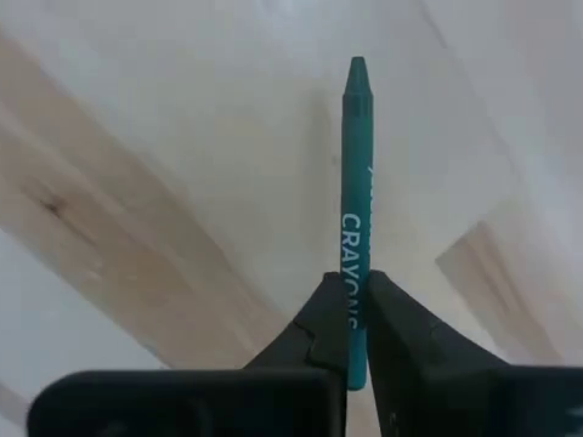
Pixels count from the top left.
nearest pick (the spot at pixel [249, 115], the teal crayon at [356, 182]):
The teal crayon at [356, 182]
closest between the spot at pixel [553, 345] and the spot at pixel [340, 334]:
The spot at pixel [340, 334]
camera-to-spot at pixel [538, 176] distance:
13.8 cm
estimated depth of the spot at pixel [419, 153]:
12.8 cm
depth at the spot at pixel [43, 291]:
11.8 cm
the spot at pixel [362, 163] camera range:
9.5 cm
